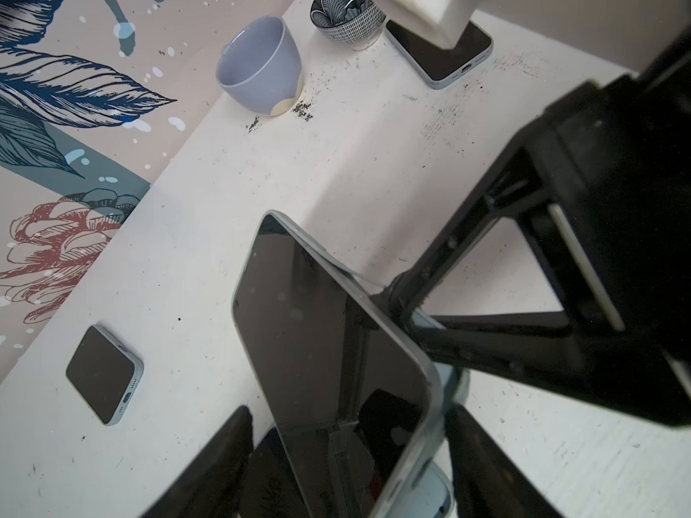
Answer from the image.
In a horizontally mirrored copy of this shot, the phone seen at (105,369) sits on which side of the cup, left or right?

right

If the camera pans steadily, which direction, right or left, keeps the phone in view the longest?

left

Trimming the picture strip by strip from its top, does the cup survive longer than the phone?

no

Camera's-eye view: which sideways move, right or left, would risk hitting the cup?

left

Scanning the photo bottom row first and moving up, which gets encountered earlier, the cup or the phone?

the phone

